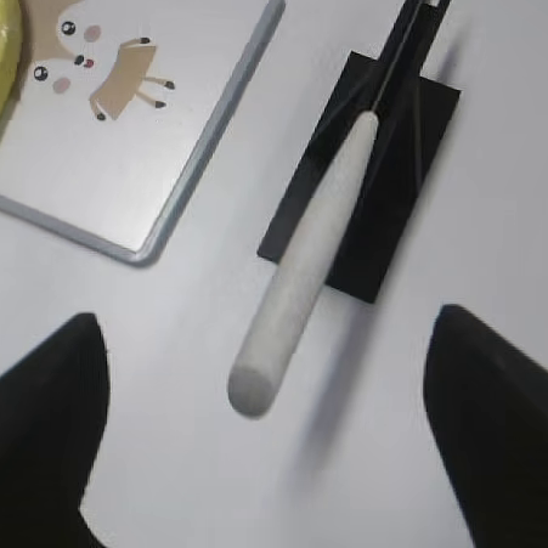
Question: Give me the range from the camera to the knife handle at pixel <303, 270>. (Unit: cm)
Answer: 21.6 cm

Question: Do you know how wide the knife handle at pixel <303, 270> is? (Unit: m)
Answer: 0.018 m

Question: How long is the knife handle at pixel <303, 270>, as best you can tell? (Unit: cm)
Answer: 12.9 cm

